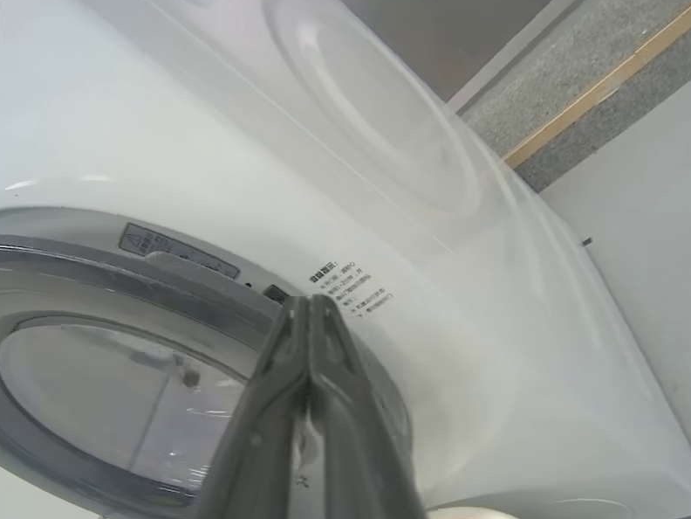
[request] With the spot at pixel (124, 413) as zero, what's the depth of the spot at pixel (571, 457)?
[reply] Roughly -0.098 meters.
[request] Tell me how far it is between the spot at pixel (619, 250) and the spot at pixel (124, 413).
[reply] Estimated: 0.753 meters.
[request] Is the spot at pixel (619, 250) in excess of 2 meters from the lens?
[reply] no
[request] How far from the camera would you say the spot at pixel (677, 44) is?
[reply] The spot at pixel (677, 44) sits about 0.757 meters away.
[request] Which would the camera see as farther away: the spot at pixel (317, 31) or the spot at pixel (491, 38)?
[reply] The spot at pixel (491, 38) lies farther out.
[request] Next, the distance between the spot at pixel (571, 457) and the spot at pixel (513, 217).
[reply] Around 0.259 meters.
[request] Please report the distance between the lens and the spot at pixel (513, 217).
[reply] It's roughly 0.519 meters from the lens.
